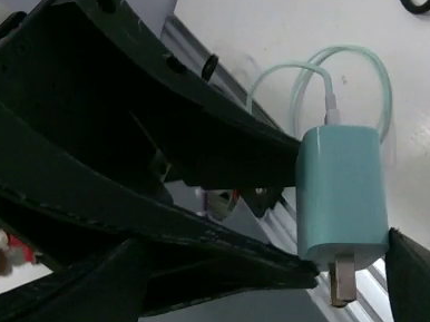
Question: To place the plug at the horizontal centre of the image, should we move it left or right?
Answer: left

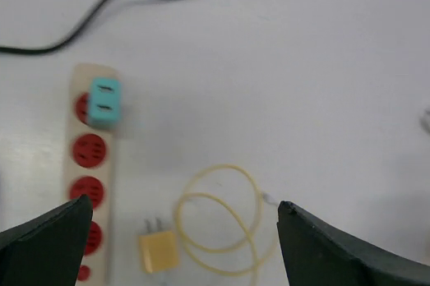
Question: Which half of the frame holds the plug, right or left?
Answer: left

